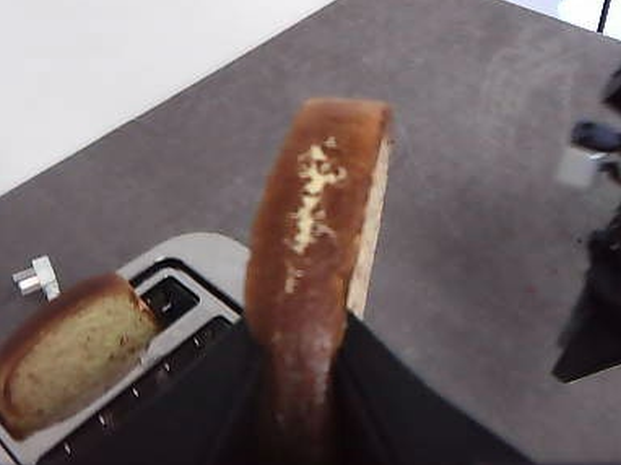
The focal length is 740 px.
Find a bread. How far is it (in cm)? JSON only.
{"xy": [80, 345], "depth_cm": 46.1}
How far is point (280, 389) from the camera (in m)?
0.102
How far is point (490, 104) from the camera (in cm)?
94.4
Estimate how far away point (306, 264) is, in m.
0.103
